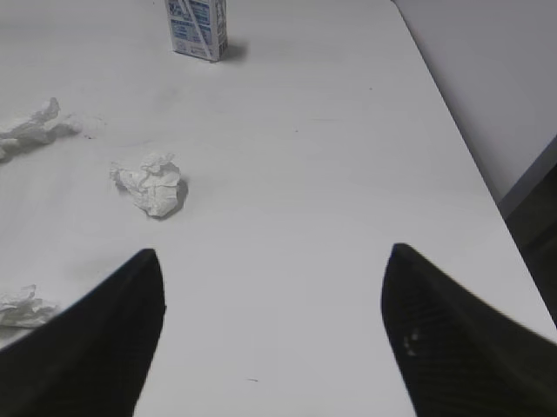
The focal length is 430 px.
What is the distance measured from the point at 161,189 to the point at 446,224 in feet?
0.875

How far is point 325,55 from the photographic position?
0.547m

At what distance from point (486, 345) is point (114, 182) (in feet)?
1.279

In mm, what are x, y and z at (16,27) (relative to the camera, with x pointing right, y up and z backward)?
(-334, 209, -543)

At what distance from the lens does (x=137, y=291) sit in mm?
100

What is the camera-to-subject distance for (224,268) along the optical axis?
36.1 cm

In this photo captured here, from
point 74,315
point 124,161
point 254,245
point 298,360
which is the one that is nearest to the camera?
point 74,315

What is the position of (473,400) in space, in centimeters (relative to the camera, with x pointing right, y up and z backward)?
(3.3, -3.6, -7.4)

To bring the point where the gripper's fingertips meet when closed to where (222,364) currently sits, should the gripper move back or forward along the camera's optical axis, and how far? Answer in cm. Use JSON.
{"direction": "forward", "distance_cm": 19.3}

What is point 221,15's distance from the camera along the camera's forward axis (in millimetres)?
487

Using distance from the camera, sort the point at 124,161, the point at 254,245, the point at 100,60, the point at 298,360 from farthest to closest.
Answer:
the point at 100,60 > the point at 124,161 > the point at 254,245 > the point at 298,360

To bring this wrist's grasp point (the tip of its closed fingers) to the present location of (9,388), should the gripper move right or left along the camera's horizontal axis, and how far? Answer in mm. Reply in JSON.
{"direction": "left", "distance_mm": 38}

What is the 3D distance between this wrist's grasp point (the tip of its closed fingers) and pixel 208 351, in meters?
0.225

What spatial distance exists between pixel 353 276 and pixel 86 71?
1.253 feet

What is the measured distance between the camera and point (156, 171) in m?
0.387

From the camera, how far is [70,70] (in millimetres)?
499

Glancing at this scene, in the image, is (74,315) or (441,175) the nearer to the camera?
(74,315)

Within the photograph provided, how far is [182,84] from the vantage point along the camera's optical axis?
49.5 cm

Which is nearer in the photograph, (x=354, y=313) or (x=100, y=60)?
(x=354, y=313)

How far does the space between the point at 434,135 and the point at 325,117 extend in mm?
121

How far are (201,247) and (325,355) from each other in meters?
0.136

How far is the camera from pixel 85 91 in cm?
47.9

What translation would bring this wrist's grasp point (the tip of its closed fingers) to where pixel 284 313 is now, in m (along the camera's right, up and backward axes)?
(0.004, -0.071, -0.219)

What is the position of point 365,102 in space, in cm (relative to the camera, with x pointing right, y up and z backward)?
(9.9, 10.6, -49.8)

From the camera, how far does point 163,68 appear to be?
51.1cm

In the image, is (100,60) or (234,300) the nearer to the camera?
(234,300)

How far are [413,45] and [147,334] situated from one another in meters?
0.563
